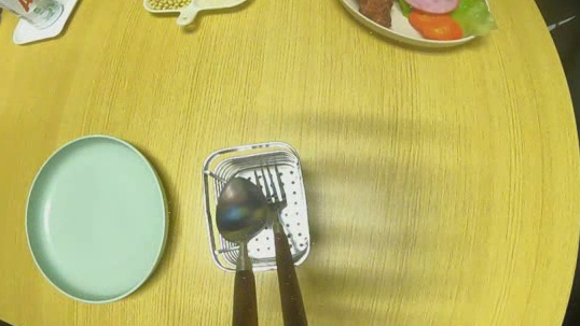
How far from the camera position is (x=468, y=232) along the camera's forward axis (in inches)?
12.76

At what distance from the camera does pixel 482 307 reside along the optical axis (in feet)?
0.995

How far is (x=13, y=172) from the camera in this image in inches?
15.95

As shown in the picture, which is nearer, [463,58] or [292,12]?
[463,58]

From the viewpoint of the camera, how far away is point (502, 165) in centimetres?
33.6

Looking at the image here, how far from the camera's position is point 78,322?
1.122 feet

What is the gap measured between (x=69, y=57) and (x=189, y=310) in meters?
0.450

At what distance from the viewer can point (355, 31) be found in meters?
0.392

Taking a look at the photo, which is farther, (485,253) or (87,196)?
(87,196)

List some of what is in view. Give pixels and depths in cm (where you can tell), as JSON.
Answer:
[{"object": "plate", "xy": [96, 217], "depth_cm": 36.6}, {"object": "spoon", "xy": [242, 252]}, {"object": "counter", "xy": [403, 176], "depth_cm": 34.5}, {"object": "wire cutlery holder", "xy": [295, 229]}, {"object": "white square coaster", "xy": [55, 10], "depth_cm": 44.8}]

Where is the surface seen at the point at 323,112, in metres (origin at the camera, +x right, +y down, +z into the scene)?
(0.036, -0.062, 0.370)

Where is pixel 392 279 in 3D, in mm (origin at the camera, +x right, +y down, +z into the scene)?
(105, 127, 322)

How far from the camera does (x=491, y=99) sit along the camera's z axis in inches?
13.96

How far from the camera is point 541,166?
330mm

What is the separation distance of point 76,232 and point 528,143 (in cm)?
54.8

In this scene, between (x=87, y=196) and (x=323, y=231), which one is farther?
(x=87, y=196)

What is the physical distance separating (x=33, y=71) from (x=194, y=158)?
357 mm

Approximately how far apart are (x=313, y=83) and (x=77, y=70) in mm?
335
